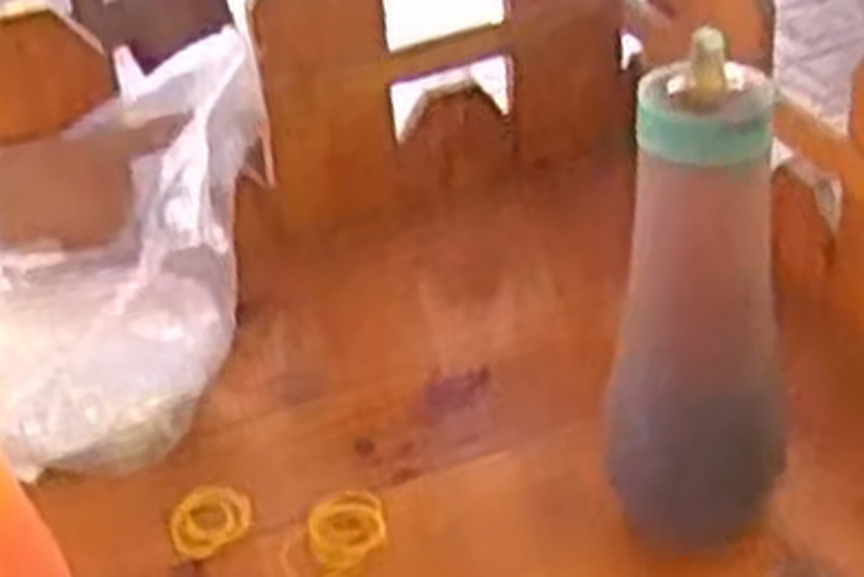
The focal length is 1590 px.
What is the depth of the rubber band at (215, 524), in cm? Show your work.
Opposite edges: (167, 524), (253, 524)
Physical size ≈ 3.4 cm
Size in pixels = 253 − 167 = 86 px
Depth = focal length × physical size ÷ size in pixels = 1590 × 3.4 ÷ 86 = 62.9 cm
